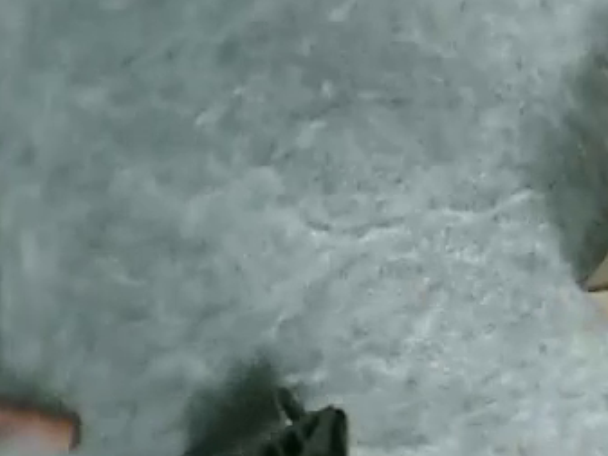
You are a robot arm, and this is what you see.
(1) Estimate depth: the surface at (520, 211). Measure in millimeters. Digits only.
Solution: 221
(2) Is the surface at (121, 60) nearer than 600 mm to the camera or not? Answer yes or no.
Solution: yes
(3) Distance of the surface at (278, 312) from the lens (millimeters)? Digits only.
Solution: 230
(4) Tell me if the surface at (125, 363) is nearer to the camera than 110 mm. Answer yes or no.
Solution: no
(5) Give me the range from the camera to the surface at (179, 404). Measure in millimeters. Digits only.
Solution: 232
